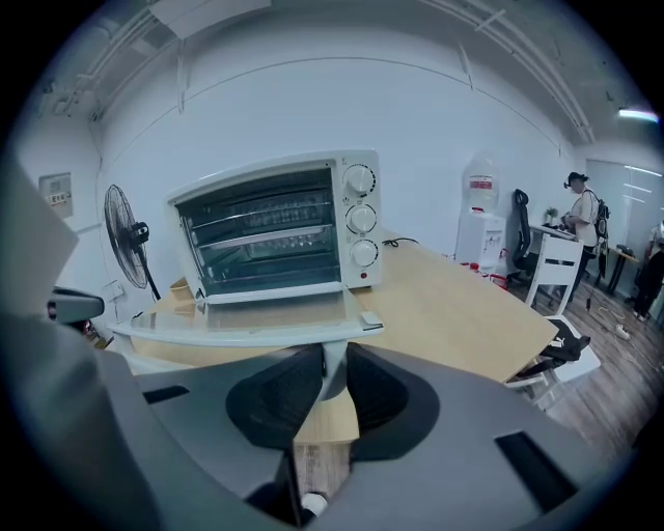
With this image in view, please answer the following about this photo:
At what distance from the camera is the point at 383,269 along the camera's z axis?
434 millimetres

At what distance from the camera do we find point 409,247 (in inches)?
23.48

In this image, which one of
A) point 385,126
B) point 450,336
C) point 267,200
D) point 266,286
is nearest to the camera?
point 450,336

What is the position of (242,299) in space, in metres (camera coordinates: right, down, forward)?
(-0.188, 0.069, 0.293)

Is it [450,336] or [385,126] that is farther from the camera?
[385,126]

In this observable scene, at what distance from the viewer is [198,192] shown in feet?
0.711

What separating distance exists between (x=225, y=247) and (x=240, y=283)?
0.301 feet

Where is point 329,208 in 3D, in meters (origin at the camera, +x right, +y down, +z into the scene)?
(-0.008, -0.106, 0.282)

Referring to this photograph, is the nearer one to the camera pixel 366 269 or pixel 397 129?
pixel 366 269

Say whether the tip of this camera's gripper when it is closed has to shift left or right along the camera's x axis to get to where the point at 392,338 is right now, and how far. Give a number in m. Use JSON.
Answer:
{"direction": "right", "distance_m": 0.093}

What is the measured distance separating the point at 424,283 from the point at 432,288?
26 mm

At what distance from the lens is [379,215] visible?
256 millimetres

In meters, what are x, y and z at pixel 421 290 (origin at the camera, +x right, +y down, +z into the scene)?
(0.191, 0.055, 0.312)

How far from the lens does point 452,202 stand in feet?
3.571

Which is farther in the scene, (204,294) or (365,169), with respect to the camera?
(204,294)

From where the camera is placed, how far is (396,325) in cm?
23.4

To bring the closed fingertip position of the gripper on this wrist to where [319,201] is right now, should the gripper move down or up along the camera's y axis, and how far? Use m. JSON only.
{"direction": "up", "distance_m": 0.172}

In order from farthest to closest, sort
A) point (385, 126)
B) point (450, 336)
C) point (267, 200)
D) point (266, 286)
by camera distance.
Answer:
point (385, 126) > point (266, 286) > point (267, 200) > point (450, 336)

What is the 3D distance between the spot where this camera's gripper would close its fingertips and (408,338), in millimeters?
162

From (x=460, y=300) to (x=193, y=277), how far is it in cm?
56.7

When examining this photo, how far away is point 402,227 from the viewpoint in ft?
3.806

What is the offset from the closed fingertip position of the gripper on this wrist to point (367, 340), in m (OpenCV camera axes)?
(0.055, 0.054, 0.102)

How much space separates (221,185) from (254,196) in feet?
0.216

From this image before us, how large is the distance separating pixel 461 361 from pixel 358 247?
23.3 centimetres

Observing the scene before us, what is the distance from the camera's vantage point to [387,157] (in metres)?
0.957

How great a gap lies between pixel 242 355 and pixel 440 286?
0.399m

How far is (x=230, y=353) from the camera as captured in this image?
18.5cm
